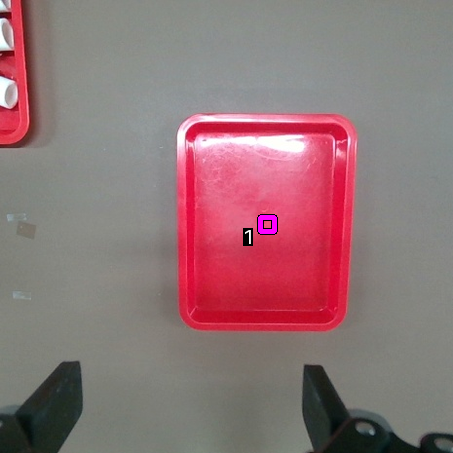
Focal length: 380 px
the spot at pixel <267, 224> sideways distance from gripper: 9 centimeters right
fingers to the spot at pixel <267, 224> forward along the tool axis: 44 centimeters
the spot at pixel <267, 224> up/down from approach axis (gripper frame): 3 centimeters up
